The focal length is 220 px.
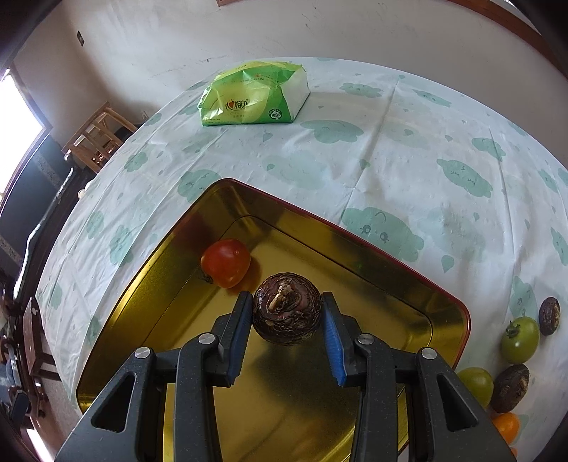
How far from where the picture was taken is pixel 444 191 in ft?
0.521

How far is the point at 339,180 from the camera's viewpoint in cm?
18.2

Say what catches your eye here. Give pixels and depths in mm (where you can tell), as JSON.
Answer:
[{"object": "tin", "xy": [160, 256], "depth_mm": 129}, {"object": "green tomato", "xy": [519, 339]}, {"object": "green tissue pack", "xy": [252, 96], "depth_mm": 214}]

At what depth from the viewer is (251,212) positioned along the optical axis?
0.164 meters

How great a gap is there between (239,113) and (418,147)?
215 mm

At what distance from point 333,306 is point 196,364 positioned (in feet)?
0.226

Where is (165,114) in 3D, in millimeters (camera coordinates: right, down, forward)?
(-249, -261, 350)

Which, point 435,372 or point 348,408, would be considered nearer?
point 435,372

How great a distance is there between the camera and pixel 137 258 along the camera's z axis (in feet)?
0.615

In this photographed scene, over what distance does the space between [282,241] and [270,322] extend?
0.073 meters

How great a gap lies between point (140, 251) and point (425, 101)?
1.408 ft

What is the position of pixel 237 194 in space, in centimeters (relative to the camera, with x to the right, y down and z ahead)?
(-3.2, -3.2, 14.6)

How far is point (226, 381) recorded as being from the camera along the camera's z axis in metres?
0.064

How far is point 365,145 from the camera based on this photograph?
198mm

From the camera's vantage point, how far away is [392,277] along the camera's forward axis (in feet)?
0.352

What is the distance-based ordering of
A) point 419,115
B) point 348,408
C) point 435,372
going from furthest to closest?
1. point 419,115
2. point 348,408
3. point 435,372

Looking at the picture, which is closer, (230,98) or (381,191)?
(381,191)

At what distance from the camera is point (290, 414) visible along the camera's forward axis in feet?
0.354
